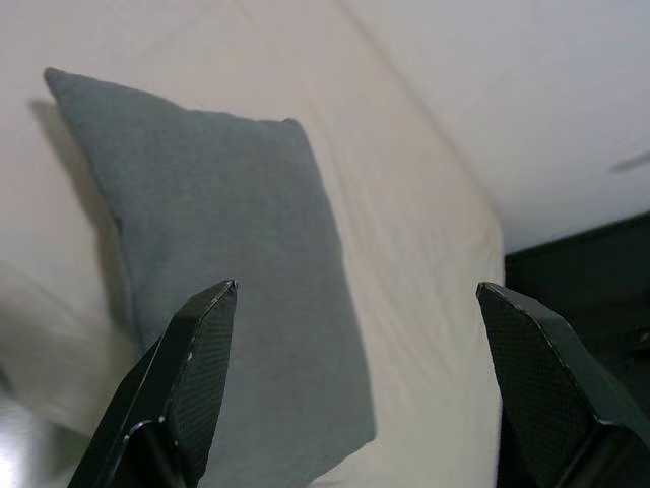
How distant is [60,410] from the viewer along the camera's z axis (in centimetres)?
37.0

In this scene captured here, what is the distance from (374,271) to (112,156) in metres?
0.39

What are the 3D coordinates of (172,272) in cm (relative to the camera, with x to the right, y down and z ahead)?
(-10.4, 2.5, 28.3)

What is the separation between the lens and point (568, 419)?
71 millimetres

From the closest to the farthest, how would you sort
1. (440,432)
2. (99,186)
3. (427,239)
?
(99,186) → (440,432) → (427,239)

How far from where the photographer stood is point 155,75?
41.9 centimetres

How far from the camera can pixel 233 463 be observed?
27.6 cm

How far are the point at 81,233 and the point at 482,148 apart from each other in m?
0.84

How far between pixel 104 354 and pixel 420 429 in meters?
0.41

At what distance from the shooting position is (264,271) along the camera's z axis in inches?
12.84

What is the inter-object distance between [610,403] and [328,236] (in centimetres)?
32.3

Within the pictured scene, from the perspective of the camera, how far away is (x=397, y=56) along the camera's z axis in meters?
0.86

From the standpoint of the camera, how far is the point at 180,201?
298 mm

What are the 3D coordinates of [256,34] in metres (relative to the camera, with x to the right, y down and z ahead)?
(-0.094, -0.282, 0.570)

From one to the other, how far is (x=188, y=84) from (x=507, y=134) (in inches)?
27.99

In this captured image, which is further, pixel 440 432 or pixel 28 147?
pixel 440 432

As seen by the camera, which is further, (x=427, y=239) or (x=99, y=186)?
(x=427, y=239)

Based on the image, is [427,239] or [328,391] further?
[427,239]

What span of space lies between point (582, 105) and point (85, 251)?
0.93m

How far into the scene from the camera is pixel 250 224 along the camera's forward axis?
0.33 metres

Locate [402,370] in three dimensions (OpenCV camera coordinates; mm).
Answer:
(108, 182, 559)

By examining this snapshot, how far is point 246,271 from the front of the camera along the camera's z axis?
1.036 ft

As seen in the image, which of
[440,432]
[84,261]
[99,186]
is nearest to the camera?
[99,186]
